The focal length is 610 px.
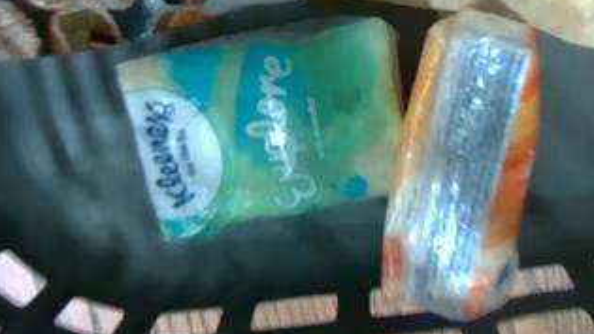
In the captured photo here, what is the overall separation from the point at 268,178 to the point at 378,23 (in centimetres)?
5.2

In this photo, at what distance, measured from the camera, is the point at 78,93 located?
20.5 centimetres

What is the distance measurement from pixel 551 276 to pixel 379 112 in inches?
3.02

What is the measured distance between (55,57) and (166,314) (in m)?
0.085

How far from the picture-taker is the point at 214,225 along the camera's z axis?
181 mm

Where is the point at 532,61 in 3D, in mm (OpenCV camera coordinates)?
(56, -25, 139)

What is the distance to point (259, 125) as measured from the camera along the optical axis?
16.9 cm

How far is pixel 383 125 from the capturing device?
6.55 inches

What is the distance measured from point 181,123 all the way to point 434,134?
2.66 inches

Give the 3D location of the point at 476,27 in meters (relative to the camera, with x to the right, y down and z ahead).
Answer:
(0.044, -0.035, 0.147)

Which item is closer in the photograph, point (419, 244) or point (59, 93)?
point (419, 244)

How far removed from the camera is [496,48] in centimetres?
14.0

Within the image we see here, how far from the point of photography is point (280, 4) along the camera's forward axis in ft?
0.606

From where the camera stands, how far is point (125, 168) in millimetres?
212

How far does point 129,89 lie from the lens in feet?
0.573

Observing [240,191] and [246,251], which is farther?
[246,251]

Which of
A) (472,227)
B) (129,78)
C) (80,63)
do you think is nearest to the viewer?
(472,227)

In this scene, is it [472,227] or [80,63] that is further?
[80,63]

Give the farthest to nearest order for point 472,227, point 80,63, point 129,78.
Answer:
point 80,63, point 129,78, point 472,227

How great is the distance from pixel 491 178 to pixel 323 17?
0.071 m

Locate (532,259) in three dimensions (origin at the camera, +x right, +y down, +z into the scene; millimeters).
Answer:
(77, 31, 191)

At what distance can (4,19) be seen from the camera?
0.173 metres

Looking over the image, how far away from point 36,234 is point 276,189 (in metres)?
0.085
